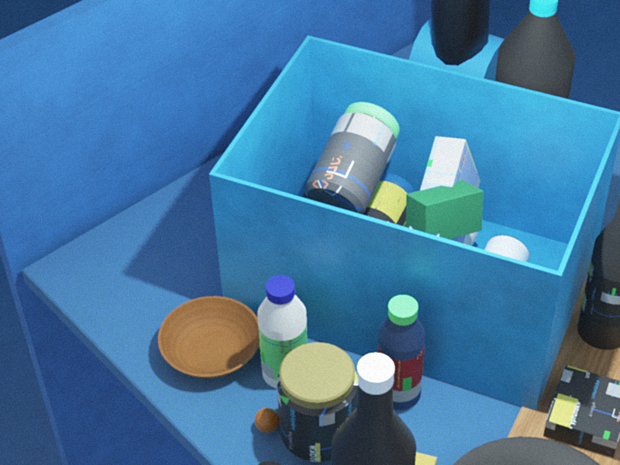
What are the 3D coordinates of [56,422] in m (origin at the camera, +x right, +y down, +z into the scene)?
(-0.360, 0.270, 1.734)

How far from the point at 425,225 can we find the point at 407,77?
0.706 ft

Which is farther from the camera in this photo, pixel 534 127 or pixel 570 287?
pixel 534 127

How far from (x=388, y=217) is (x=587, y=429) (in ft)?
1.145

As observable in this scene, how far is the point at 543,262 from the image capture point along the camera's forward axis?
4.874 feet

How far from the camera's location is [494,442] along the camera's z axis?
1.288m

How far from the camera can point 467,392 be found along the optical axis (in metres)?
1.359

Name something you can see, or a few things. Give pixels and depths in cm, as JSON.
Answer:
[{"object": "block", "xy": [446, 210], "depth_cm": 131.0}, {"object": "bottle", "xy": [280, 325], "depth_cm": 129.2}]

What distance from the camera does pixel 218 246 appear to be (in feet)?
4.489

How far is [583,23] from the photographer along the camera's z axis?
3.125m

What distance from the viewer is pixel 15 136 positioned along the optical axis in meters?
1.390

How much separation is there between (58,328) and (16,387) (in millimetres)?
784

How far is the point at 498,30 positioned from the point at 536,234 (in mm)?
1689

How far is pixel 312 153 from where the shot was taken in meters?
1.581

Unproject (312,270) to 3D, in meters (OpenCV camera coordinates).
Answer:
(0.003, 0.042, 1.329)

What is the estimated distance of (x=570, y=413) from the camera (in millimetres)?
1297

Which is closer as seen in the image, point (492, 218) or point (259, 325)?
point (259, 325)

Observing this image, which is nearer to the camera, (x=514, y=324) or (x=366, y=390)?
(x=366, y=390)
